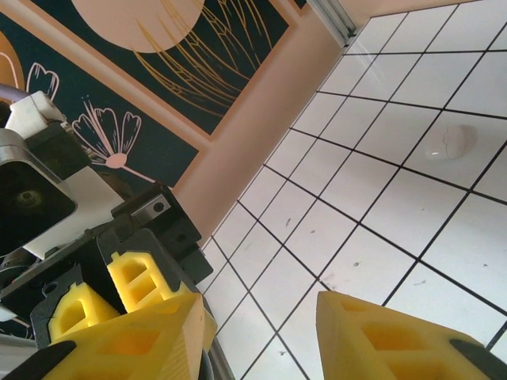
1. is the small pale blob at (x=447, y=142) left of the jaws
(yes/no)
No.
